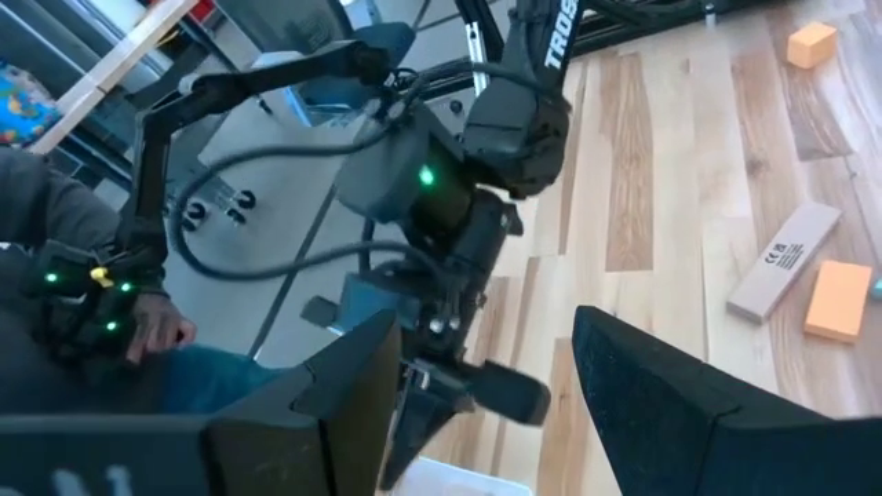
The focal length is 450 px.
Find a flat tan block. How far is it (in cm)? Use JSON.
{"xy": [783, 259], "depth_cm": 37.4}
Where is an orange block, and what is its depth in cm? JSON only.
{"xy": [837, 299], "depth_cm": 33.8}
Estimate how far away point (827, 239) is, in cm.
38.0
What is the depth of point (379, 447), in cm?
8.7
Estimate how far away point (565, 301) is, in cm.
46.6
